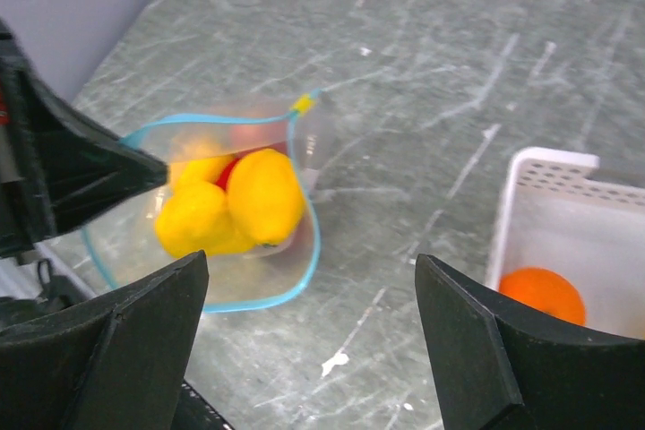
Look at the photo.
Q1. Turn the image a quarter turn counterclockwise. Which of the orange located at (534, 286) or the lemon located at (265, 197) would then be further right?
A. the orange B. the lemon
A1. A

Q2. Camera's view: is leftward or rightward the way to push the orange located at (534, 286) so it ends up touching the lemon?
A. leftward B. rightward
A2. A

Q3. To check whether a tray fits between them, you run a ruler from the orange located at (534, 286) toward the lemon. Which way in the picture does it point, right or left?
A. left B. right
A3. A

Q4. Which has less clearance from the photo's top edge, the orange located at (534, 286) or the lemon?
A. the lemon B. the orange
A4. A

